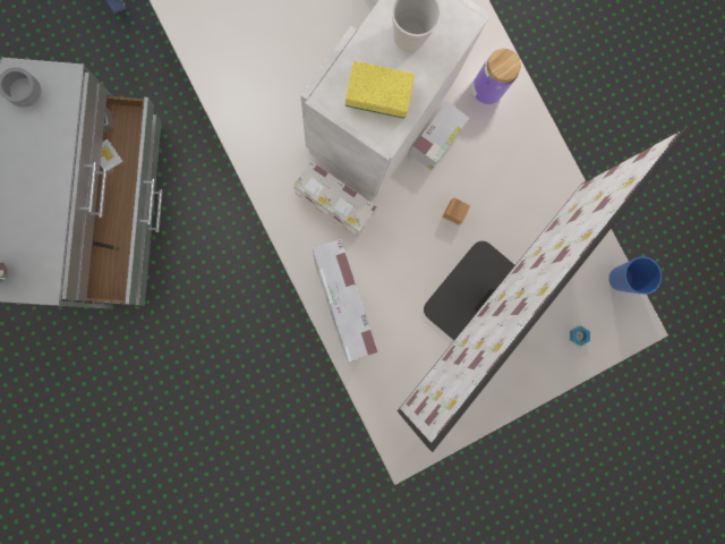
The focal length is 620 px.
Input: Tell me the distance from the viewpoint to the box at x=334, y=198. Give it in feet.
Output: About 4.3 ft
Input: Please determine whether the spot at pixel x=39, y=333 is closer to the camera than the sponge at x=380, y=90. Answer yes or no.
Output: No
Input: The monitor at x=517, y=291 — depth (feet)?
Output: About 3.6 ft
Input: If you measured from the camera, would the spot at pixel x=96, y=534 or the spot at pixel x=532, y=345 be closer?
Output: The spot at pixel x=532, y=345
